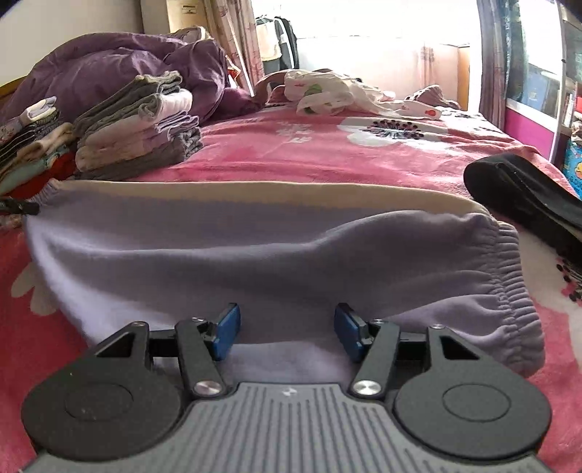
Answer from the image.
(1) please estimate depth for pixel (333,25)
Give it in inches. Return JSON.
Solution: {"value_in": 90.3}
(2) The pink bed located at (327,160): less than 5.4 inches from camera? Return JSON.
Solution: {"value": false}
(3) What's the as-the-crow-flies distance from pixel (333,25) to the pink bed located at (327,160), in inches? Return JSON.
Solution: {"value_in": 123.2}
(4) What's farther from the viewpoint: pixel (204,428) or pixel (318,59)? Return JSON.
Solution: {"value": "pixel (318,59)"}
(5) what is distance of pixel (231,38) to the camera
Give it in inches. Return JSON.
Solution: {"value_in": 61.5}
(6) pixel (306,123) vs pixel (295,409), which is further away
Return JSON.
Solution: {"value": "pixel (306,123)"}
